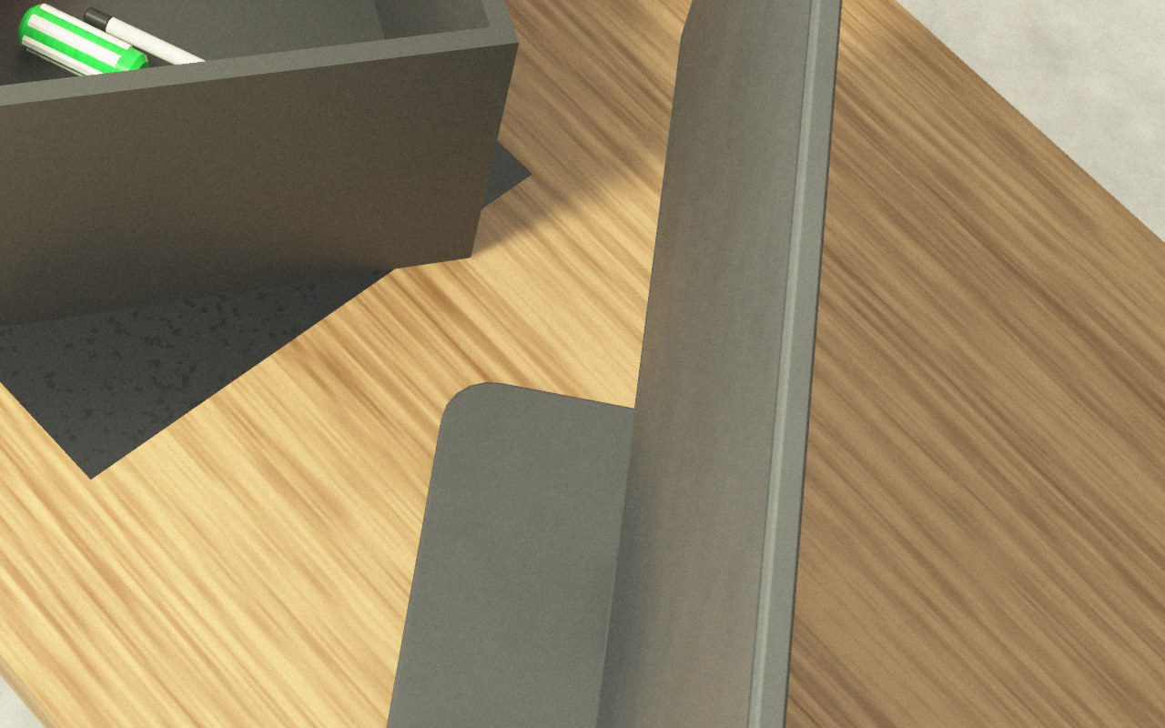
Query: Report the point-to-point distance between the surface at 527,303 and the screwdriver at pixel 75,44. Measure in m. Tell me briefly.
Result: About 0.259 meters apart.
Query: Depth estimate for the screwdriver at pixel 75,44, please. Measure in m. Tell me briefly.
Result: It's roughly 1.178 meters from the lens.
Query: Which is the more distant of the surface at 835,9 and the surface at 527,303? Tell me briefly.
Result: Farther: the surface at 527,303
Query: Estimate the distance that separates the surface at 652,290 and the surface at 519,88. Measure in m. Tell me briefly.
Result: approx 0.222 meters
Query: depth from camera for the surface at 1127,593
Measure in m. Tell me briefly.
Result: It's 1.145 meters away.
